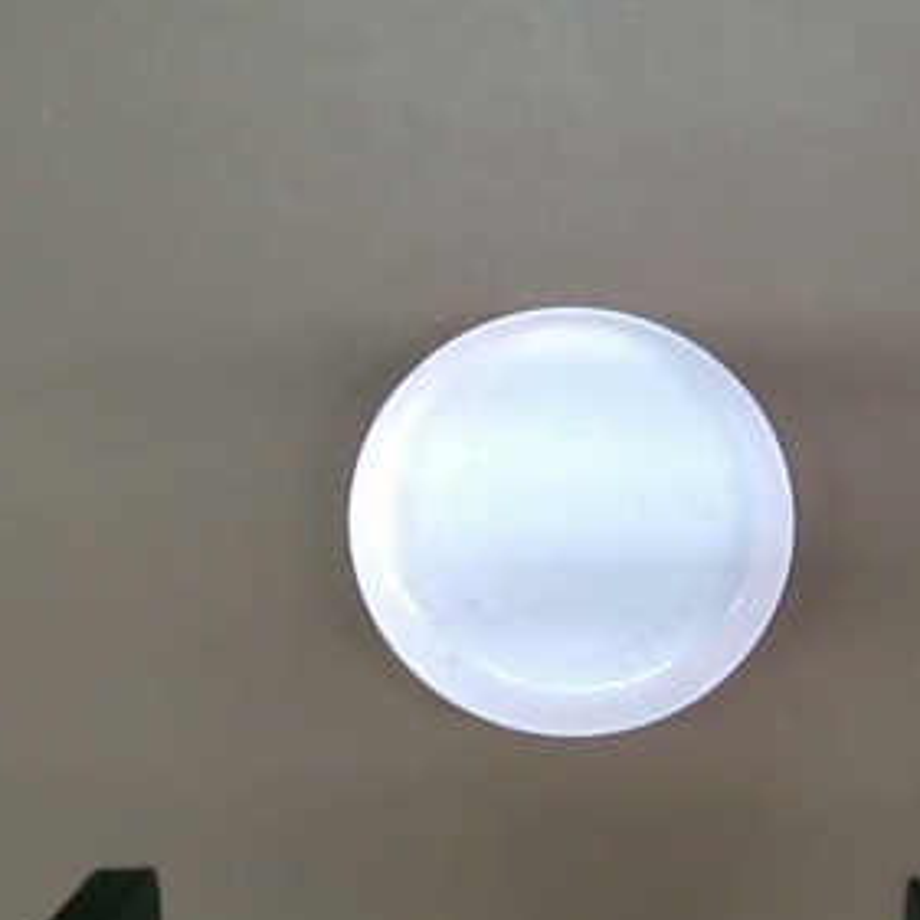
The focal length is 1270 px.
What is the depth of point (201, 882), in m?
0.581
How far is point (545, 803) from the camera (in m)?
0.573
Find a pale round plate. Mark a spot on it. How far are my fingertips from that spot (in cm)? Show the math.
Where the fingertips would meet: pixel (543, 908), depth ≈ 16.4 cm
Pale round plate: pixel (571, 492), depth ≈ 54.2 cm
Forward = object depth - fingertip depth = 54.2 - 16.4 = 37.8 cm
Right of the fingertips ≈ -1.3 cm
Down from the fingertips ≈ -4.0 cm
Distance = √(forward² + right² + down²) = √(37.8² + (-1.3)² + (-4.0)²) = 38.0 cm
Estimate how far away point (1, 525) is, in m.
0.547
